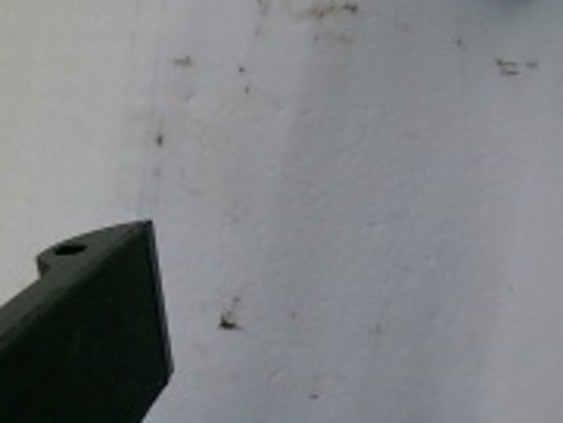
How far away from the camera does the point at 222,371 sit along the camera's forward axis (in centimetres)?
26.6

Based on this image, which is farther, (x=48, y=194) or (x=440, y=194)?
(x=48, y=194)

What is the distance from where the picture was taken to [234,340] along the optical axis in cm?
26.5

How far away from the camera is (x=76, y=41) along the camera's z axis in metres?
0.290

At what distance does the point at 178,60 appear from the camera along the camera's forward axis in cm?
28.0

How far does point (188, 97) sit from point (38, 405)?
21.3cm

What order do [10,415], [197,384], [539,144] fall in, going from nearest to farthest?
1. [10,415]
2. [539,144]
3. [197,384]

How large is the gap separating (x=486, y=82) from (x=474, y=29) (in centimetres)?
2.1

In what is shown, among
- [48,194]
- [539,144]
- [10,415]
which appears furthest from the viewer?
[48,194]

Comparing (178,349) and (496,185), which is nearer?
(496,185)

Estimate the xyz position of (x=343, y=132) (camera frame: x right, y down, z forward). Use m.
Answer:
(0.025, -0.031, 0.262)

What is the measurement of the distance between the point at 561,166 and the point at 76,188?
0.188 m

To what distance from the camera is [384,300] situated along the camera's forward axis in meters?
0.253

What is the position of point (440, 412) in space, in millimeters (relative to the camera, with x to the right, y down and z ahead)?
(59, 75, 245)

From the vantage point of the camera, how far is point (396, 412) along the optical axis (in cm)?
24.9

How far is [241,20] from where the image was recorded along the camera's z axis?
275 millimetres

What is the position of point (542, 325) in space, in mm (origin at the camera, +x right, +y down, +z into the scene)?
(97, 43, 239)

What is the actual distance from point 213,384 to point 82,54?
0.139 metres

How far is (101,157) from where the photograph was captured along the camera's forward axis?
28.4cm

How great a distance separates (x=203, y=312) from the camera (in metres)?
0.269

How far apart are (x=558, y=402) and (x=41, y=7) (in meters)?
0.253

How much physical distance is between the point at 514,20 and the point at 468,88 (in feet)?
0.106

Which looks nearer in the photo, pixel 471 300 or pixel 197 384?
pixel 471 300
